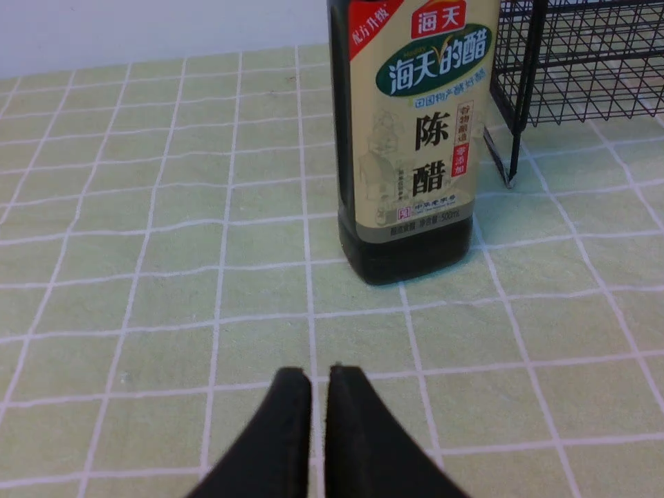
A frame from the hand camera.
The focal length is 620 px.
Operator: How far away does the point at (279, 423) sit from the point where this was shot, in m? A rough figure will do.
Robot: It's roughly 0.09 m from the lens.
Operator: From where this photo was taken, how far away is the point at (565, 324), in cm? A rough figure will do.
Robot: The depth is 31 cm.
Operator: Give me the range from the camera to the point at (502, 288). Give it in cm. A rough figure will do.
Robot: Somewhere near 32 cm.
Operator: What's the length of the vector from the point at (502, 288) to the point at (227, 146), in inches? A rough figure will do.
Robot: Roughly 9 in.
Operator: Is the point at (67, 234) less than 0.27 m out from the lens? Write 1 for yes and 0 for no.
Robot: 0
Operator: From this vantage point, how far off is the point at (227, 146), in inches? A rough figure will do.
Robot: That's 17 in.
